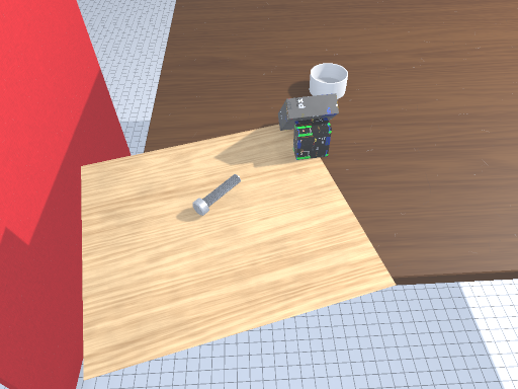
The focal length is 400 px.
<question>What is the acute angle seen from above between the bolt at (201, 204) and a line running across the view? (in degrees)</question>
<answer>48°</answer>
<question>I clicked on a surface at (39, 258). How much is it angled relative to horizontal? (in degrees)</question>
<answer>90°</answer>
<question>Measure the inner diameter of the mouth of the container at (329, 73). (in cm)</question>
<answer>8.5 centimeters</answer>
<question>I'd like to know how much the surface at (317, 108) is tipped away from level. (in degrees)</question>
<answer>41°</answer>
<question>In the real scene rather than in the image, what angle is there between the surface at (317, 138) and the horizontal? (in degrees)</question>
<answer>90°</answer>
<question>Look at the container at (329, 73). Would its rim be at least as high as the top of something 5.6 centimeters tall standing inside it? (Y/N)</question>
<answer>N</answer>
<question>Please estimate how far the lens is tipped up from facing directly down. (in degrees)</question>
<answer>42°</answer>
